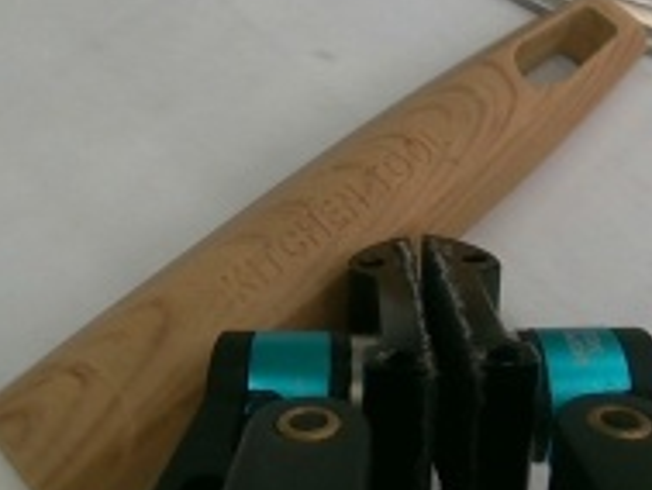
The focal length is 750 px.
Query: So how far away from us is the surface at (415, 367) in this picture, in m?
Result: 0.073 meters.
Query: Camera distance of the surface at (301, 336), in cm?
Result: 8.0 centimeters.
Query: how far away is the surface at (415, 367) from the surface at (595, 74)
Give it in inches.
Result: 3.1 inches.
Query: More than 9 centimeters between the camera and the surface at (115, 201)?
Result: Yes.
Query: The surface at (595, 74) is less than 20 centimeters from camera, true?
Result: Yes.
